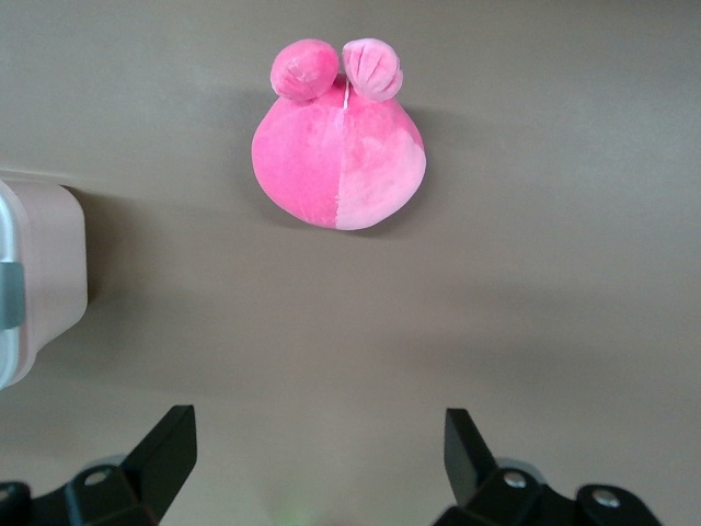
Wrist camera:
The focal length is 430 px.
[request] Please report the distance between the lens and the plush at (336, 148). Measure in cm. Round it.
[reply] It's roughly 38 cm from the lens.
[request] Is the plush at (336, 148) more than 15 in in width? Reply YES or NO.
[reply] NO
